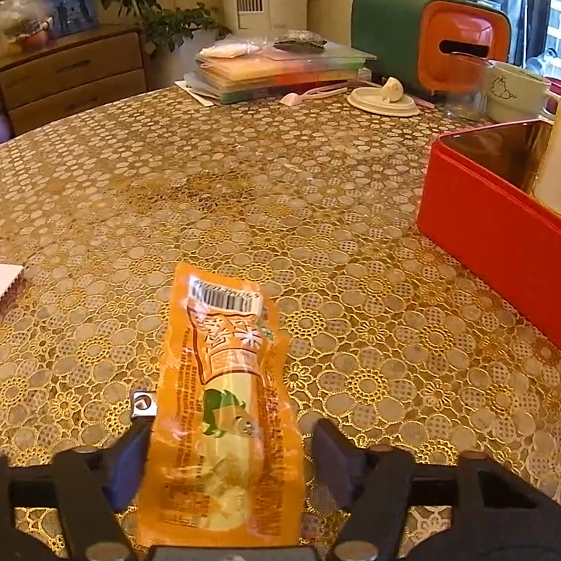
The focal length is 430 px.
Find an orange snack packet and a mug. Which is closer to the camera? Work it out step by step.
Orange snack packet: pixel (223, 479), depth ≈ 12.6 cm
Mug: pixel (519, 95), depth ≈ 35.3 cm
Comparison: 12.6 < 35.3
Answer: orange snack packet
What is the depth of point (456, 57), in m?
0.36
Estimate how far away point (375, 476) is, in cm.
8.6
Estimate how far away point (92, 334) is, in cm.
21.2
